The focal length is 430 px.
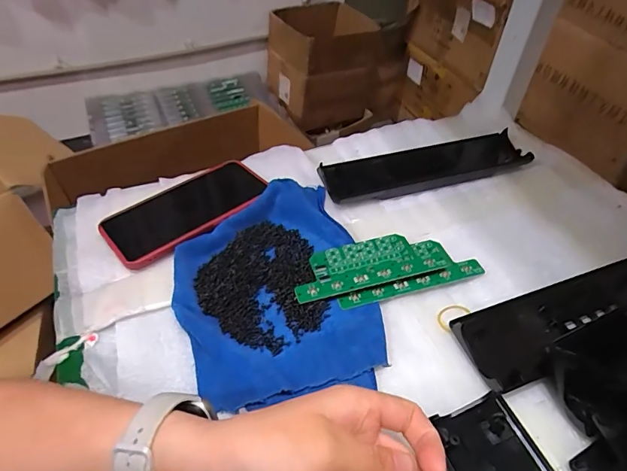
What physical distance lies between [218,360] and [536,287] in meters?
0.28

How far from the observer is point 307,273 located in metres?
0.39

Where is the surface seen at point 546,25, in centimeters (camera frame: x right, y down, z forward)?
(27.5, -24.6, 50.5)

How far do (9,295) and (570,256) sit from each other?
1.22 meters

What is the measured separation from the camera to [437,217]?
1.474ft

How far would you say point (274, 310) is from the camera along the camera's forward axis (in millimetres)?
368

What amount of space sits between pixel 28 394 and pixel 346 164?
14.25 inches

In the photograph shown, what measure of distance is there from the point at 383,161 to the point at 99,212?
316mm

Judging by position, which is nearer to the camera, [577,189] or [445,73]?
[577,189]

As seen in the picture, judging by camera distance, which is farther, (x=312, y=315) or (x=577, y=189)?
(x=577, y=189)

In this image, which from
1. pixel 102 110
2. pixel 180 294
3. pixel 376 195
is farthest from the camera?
pixel 102 110

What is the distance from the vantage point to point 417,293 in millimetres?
382

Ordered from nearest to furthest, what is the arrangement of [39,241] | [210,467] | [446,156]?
1. [210,467]
2. [446,156]
3. [39,241]

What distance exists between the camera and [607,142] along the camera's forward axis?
42.96 inches

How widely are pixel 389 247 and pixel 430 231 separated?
0.193 feet

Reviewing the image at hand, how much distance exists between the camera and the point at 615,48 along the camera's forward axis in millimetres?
1032

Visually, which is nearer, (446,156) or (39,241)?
(446,156)

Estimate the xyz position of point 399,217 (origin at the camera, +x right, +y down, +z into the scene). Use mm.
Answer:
(91, -19, 452)

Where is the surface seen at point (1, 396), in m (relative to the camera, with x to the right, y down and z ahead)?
(-0.198, 0.103, 0.273)

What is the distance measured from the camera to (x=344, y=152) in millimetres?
520

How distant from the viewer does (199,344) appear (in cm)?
34.1

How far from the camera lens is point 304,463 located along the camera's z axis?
20.7 centimetres

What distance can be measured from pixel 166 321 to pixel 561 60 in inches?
48.68
